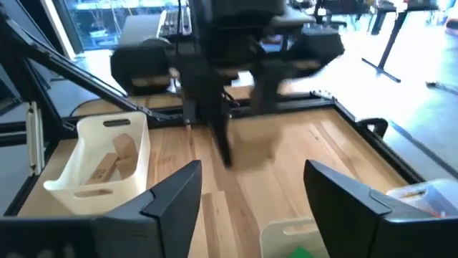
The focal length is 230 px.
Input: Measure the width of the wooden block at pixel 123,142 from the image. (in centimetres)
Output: 3.9 centimeters
